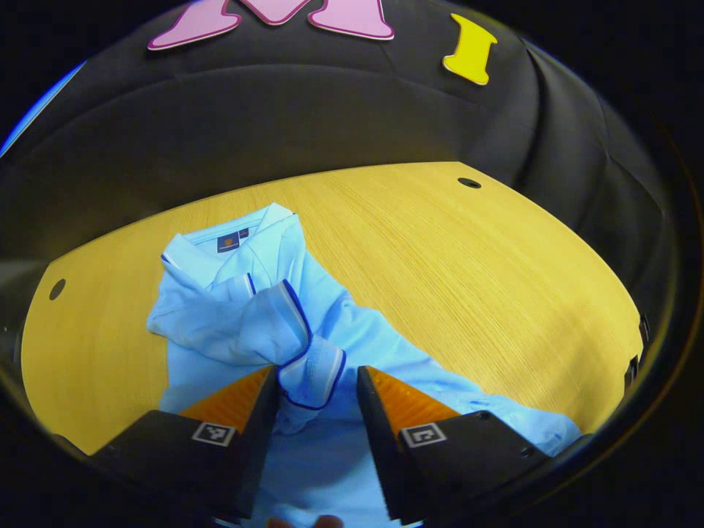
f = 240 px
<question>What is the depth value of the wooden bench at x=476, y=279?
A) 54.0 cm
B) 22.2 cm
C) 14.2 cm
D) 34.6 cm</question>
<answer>B</answer>
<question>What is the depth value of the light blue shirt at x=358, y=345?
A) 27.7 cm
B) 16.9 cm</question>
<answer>B</answer>
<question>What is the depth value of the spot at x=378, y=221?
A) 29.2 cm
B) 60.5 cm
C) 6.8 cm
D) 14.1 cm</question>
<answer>A</answer>
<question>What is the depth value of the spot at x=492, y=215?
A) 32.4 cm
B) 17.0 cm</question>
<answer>A</answer>
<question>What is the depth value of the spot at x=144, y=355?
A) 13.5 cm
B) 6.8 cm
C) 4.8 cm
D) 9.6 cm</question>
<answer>A</answer>
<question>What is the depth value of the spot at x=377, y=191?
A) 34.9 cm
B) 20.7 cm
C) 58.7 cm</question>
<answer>A</answer>
